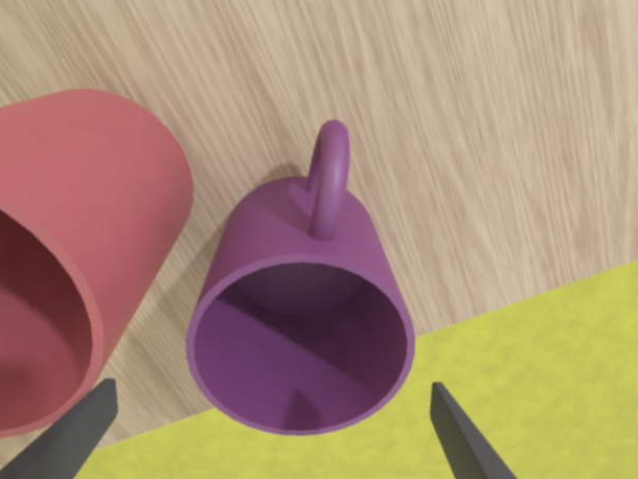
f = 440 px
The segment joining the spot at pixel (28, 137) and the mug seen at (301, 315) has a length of 160 millimetres.
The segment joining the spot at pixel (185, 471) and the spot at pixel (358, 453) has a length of 585 millimetres.
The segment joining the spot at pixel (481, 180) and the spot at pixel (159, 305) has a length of 187 millimetres.
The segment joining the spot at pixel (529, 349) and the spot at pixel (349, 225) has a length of 1327 millimetres.
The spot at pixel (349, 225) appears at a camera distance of 175 millimetres.
